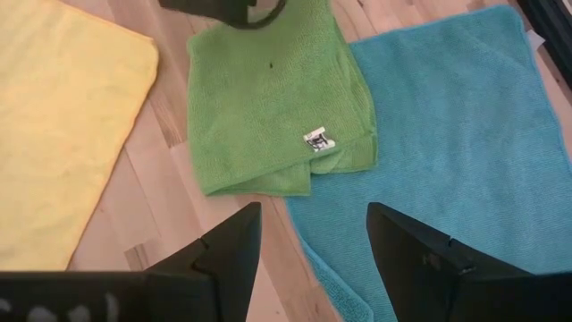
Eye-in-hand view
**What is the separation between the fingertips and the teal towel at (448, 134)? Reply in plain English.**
The Euclidean distance from the gripper fingertips to the teal towel at (448, 134) is 244 mm.

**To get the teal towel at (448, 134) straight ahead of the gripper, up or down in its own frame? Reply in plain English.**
For pointing at the teal towel at (448, 134), the required vertical shift in the gripper frame is down.

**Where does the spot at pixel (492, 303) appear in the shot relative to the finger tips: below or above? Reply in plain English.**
In the shot, the spot at pixel (492, 303) is below the finger tips.

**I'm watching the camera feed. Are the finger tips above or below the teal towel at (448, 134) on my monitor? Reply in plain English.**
In the photo, the finger tips are below the teal towel at (448, 134).

